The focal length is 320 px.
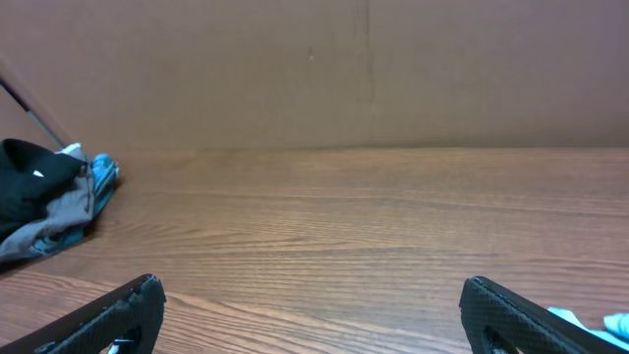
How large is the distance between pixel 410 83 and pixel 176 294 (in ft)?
1.625

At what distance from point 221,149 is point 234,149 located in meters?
0.035

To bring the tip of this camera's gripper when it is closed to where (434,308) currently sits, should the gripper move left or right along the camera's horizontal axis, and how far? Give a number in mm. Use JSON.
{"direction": "right", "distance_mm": 140}

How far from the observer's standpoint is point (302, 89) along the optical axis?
0.602 metres

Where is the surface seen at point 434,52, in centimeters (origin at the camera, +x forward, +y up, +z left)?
(50.9, 19.7, -19.7)

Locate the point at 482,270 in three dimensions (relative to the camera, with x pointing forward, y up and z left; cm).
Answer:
(38.7, -11.6, -20.8)

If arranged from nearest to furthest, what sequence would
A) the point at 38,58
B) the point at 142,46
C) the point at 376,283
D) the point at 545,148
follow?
the point at 376,283, the point at 545,148, the point at 142,46, the point at 38,58

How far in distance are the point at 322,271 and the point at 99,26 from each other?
0.615m

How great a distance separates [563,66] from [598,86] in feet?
0.219

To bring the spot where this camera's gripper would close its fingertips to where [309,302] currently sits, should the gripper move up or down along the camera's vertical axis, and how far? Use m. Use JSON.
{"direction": "down", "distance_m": 0.121}

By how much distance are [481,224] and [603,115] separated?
1.002 ft

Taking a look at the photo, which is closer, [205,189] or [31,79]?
[205,189]

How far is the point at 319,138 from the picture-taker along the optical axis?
0.672 metres

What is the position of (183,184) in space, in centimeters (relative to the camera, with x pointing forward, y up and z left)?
(66.2, -1.8, 26.7)

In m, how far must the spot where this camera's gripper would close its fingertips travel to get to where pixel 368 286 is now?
0.327

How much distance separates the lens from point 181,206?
59.8 centimetres

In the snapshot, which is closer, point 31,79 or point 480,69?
point 480,69

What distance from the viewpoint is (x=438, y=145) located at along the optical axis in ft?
2.050

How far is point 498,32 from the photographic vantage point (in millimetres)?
472

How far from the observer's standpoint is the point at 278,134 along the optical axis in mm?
688

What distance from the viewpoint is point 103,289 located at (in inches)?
18.29

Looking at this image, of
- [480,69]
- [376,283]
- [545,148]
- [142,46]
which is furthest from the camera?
[142,46]

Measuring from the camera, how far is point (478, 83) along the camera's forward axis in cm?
52.8

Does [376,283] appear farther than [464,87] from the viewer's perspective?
No

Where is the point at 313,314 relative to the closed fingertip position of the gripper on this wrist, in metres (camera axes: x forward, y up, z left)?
(0.285, -0.130, -0.002)

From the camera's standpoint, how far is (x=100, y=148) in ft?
2.847

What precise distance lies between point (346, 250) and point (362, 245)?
0.077 ft
